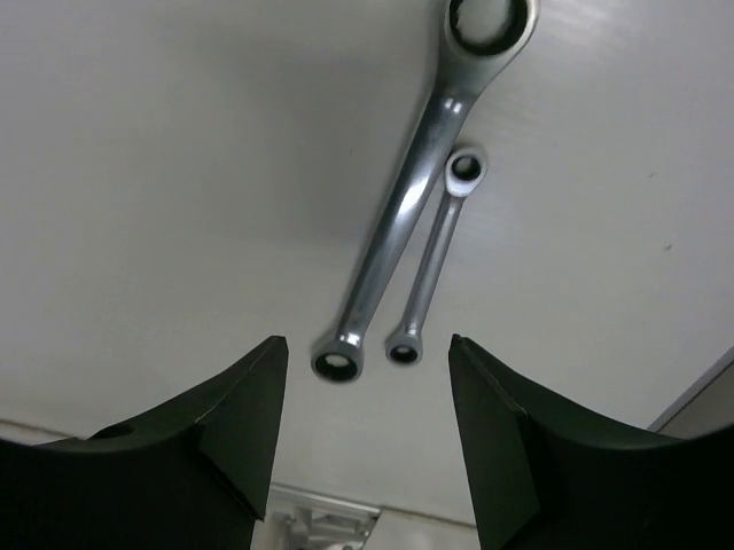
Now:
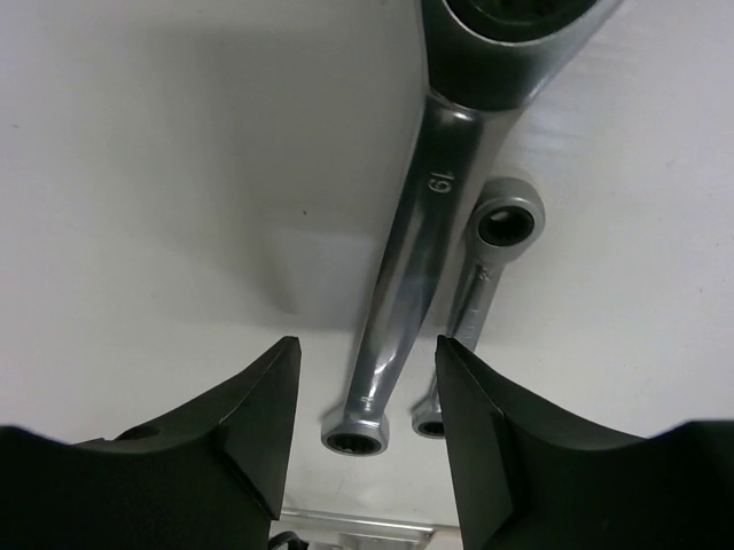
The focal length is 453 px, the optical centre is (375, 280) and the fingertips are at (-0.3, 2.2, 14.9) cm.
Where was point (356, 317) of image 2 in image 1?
[360, 240]
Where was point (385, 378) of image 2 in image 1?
[371, 304]
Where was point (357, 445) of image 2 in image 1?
[337, 370]
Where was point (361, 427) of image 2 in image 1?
[346, 346]
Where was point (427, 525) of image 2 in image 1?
[374, 505]
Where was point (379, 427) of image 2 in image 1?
[360, 350]
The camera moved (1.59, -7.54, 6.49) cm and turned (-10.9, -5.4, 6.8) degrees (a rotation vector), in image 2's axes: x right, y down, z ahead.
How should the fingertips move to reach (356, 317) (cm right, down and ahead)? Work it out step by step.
Same point in image 1: (360, 240)
Lens distortion: small
Without the rotation = (360, 240) rotated by (10.9, 5.4, -6.8) degrees = (393, 150)
Parallax in y = 150 - 317 = -167 px
Pixels from centre = 150 - 280 = -130 px
Depth = (focal length × move down - pixels from centre × move ahead) / parallax = (453 × (-7.54) - (-130) × 6.49) / (-167) = (-3415.62 - (-843.7)) / (-167) = -2571.92 / (-167) = 15.4 cm
Right of the camera = (x - centre x) × depth / focal length = (356 - 375) × 15.4 / 453 = -0.6 cm
Down from the camera = (y - centre y) × depth / focal length = (317 - 280) × 15.4 / 453 = 1.3 cm
From the fingertips = (right, down, depth) - fingertips = (-0.6, 1.3, 15.4) - (-0.3, 2.2, 14.9) = (-0.3, -0.9, 0.5) cm
Would closing now pinch that exact spot? maybe
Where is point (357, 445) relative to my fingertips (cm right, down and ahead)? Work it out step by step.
Same point in image 1: (337, 370)
Lens distortion: small
Without the rotation = (337, 370) rotated by (10.9, 5.4, -6.8) degrees = (386, 284)
Parallax in y = 284 - 445 = -161 px
Pixels from centre = 284 - 280 = 4 px
Depth = (focal length × move down - pixels from centre × move ahead) / parallax = (453 × (-7.54) - 4 × 6.49) / (-161) = (-3415.62 - 25.96) / (-161) = -3441.58 / (-161) = 21.4 cm
Right of the camera = (x - centre x) × depth / focal length = (357 - 375) × 21.4 / 453 = -0.9 cm
Down from the camera = (y - centre y) × depth / focal length = (445 - 280) × 21.4 / 453 = 7.8 cm
From the fingertips = (right, down, depth) - fingertips = (-0.9, 7.8, 21.4) - (-0.3, 2.2, 14.9) = (-0.6, 5.6, 6.5) cm
Would closing now pinch that exact spot? no
